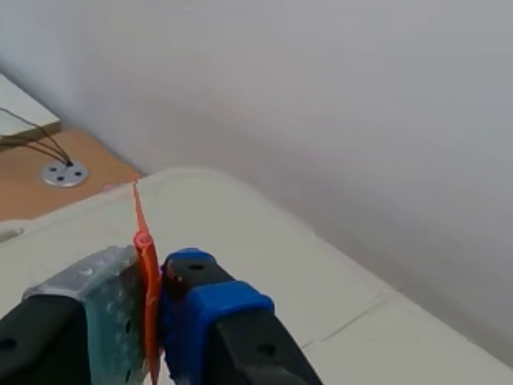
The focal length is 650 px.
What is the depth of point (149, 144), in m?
1.019
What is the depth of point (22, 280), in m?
0.543
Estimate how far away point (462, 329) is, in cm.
70.1
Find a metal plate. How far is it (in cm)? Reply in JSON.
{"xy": [60, 175], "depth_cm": 104.0}
